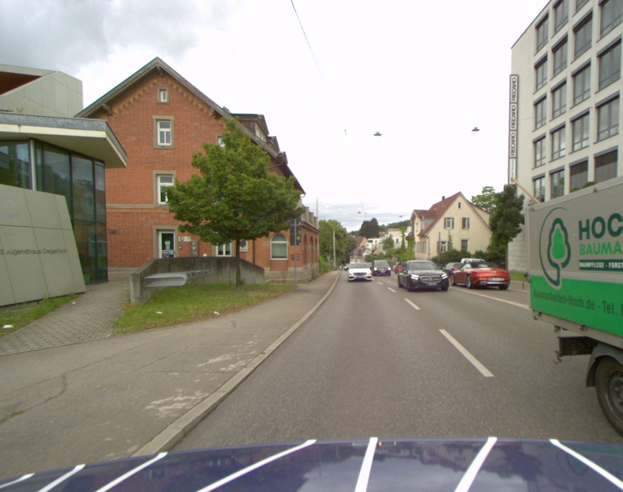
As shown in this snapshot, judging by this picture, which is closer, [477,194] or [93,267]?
[93,267]

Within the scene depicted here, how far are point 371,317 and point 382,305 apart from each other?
2207 mm

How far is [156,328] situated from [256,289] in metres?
8.80

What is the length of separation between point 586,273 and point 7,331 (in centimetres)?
1042

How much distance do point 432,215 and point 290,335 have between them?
52.9 meters

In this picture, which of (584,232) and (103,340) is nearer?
(584,232)

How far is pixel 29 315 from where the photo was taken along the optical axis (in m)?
9.66

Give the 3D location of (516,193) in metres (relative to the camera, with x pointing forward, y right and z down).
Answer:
(29.67, 18.97, -4.83)

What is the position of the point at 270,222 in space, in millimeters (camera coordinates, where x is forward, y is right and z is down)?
(14511, -1438, -908)

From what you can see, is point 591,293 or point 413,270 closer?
point 591,293

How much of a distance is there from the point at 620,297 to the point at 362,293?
1504 cm

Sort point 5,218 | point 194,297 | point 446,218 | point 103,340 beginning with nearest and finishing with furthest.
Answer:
point 103,340 → point 5,218 → point 194,297 → point 446,218

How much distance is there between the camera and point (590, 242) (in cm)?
255

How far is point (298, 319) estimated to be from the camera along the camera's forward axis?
10033 mm

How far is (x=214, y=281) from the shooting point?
19415 millimetres

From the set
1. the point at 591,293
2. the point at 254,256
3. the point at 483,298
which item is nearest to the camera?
the point at 591,293

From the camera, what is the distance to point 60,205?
1259 cm

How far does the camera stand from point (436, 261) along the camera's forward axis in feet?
164

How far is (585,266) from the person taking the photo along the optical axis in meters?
2.58

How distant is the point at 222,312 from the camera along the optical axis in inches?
435

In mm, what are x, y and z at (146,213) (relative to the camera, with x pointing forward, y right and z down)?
(23319, -9445, -1844)

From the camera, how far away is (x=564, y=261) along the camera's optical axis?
9.57 feet

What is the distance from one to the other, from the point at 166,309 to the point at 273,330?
3.89 metres
